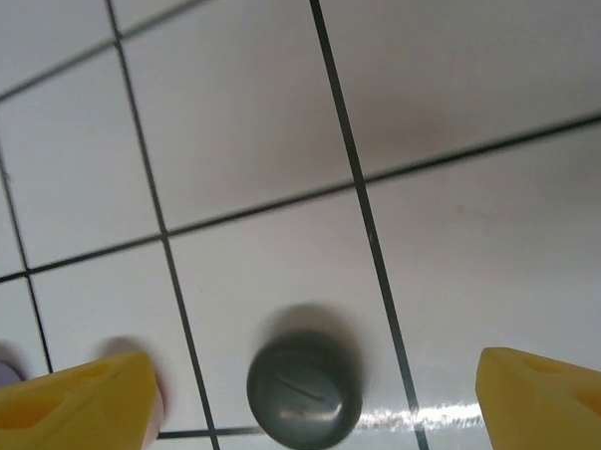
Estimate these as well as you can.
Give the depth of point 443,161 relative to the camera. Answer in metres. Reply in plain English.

In this image, the depth of point 443,161 is roughly 0.150 m.

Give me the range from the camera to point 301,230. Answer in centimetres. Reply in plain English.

The camera is separated from point 301,230 by 17.0 cm.

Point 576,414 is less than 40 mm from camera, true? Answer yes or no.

No.

